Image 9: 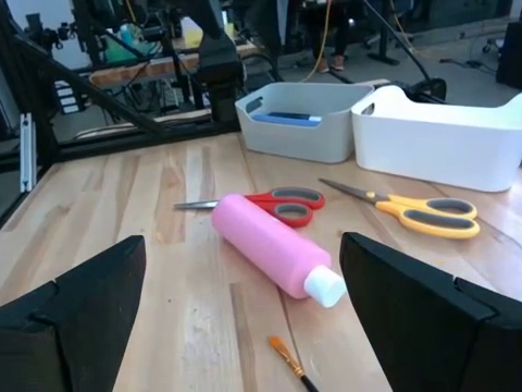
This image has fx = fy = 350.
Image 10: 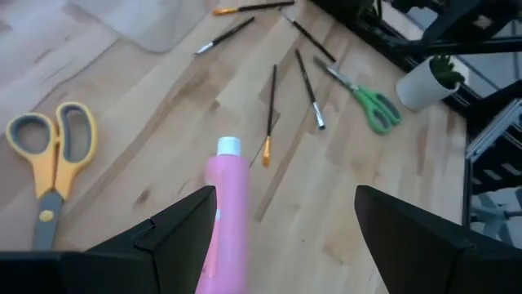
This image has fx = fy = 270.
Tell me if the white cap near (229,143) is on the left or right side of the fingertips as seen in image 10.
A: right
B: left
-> B: left
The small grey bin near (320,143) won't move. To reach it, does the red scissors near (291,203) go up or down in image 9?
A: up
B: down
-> A: up
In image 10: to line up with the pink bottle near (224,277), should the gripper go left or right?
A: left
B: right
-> A: left
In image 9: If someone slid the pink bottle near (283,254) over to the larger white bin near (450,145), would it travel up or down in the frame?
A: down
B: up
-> B: up
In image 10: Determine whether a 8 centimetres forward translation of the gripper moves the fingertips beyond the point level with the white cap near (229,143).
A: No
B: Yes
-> A: No
